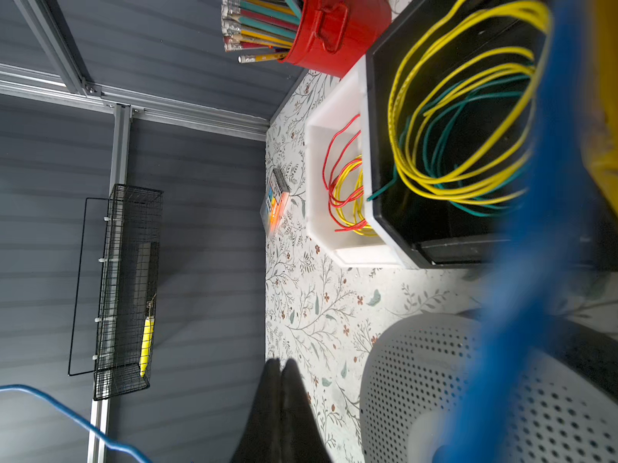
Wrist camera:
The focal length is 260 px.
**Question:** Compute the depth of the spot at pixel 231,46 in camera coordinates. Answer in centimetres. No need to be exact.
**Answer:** 30

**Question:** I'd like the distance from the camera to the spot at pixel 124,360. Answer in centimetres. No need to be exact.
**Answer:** 56

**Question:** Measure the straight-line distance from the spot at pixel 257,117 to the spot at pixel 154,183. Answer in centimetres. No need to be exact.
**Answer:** 34

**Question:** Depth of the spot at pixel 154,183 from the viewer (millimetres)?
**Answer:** 632

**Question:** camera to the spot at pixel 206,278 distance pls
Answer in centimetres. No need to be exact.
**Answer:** 67

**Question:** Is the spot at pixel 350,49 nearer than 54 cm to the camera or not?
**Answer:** yes

